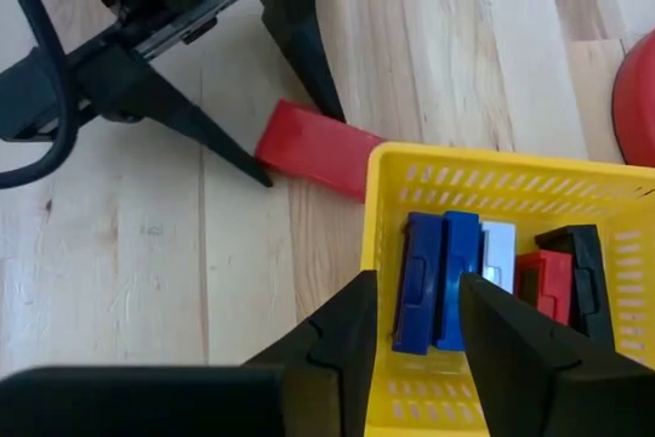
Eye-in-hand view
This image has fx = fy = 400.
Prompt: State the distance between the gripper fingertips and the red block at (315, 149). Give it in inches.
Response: 4.6

